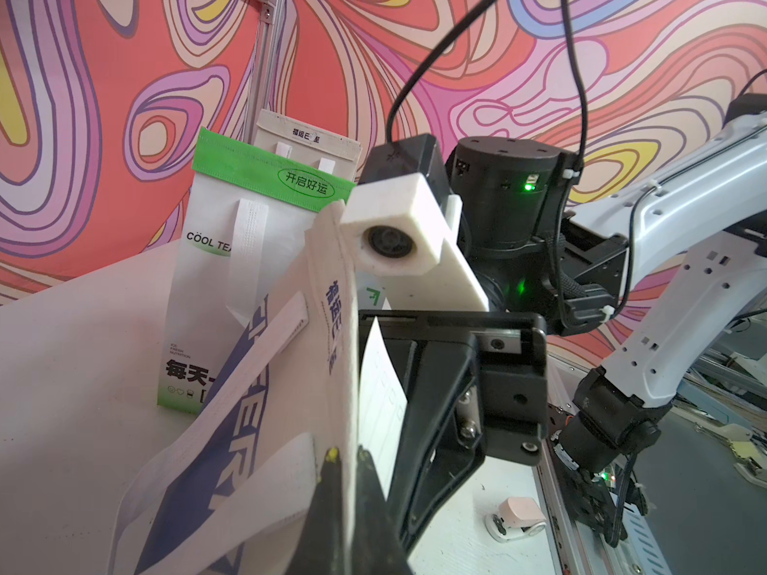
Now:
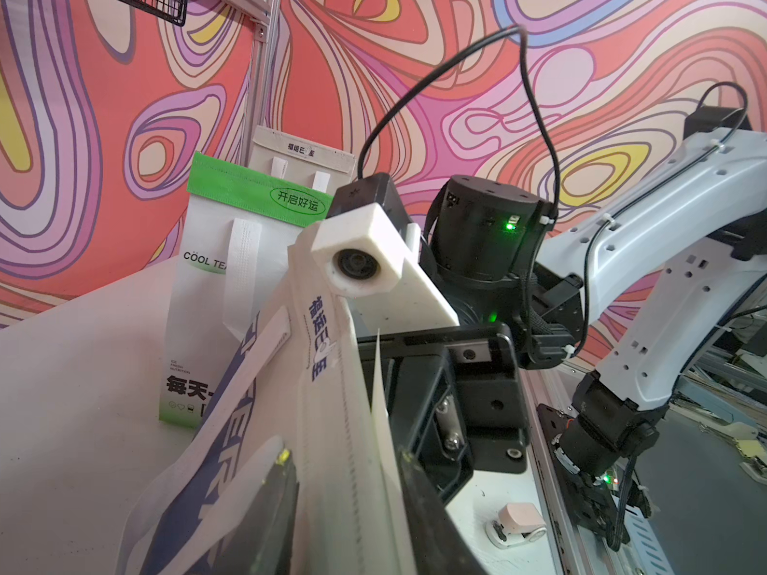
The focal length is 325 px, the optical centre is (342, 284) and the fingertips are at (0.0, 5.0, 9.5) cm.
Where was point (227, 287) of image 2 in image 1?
[231, 270]
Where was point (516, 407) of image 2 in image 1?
[540, 403]
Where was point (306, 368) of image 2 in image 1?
[326, 357]
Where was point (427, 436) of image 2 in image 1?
[447, 426]
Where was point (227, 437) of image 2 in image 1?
[238, 426]
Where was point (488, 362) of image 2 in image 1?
[517, 354]
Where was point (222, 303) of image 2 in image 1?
[225, 286]
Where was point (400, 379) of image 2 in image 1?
[423, 365]
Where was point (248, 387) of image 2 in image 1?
[259, 374]
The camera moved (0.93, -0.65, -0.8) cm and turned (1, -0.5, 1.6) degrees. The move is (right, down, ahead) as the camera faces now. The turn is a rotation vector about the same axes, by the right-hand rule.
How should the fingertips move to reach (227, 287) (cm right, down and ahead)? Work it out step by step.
In image 1: (231, 270)
Lens distortion: small
Corrected for the turn = (231, 270) rotated by (-1, 0.5, -1.6) degrees = (234, 279)
Shift in y = 279 - 287 = -8 px, too small to triangulate
Depth by eye ≈ 29.0 cm
Right of the camera = (x - centre x) × depth / focal length = (227 - 342) × 29.0 / 325 = -10.3 cm
Down from the camera = (y - centre y) × depth / focal length = (287 - 284) × 29.0 / 325 = 0.3 cm
From the fingertips = (right, down, depth) - fingertips = (-10.3, 0.3, 29.0) - (0.0, 5.0, 9.5) = (-10.3, -4.7, 19.5) cm
Between the fingers? no
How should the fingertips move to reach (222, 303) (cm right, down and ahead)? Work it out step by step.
In image 1: (225, 286)
Lens distortion: small
Corrected for the turn = (225, 286) rotated by (-1, 0.5, -1.6) degrees = (228, 295)
Shift in y = 295 - 303 = -8 px, too small to triangulate
Depth by eye ≈ 30.9 cm
Right of the camera = (x - centre x) × depth / focal length = (222 - 342) × 30.9 / 325 = -11.4 cm
Down from the camera = (y - centre y) × depth / focal length = (303 - 284) × 30.9 / 325 = 1.8 cm
From the fingertips = (right, down, depth) - fingertips = (-11.4, 1.8, 30.9) - (0.0, 5.0, 9.5) = (-11.4, -3.2, 21.4) cm
Between the fingers? no
